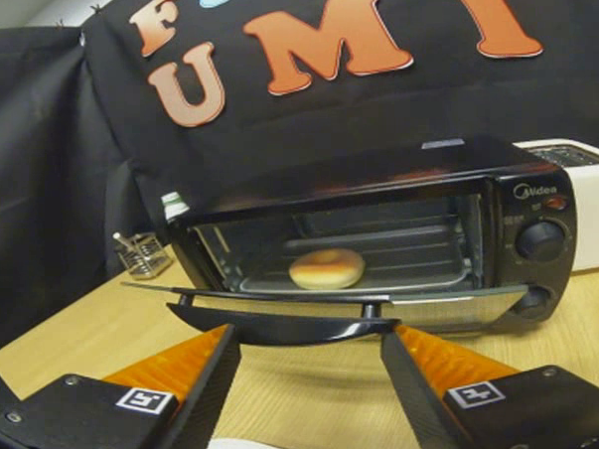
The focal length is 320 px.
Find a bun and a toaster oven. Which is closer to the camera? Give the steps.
Bun: pixel (327, 268), depth ~ 30.9 cm
Toaster oven: pixel (388, 234), depth ~ 40.5 cm
Depths: 30.9 < 40.5
Closer to the camera: bun
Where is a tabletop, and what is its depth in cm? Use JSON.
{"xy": [557, 344], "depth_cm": 20.0}
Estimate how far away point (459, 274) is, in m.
0.255
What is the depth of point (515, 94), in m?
0.603
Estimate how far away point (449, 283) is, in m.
0.256
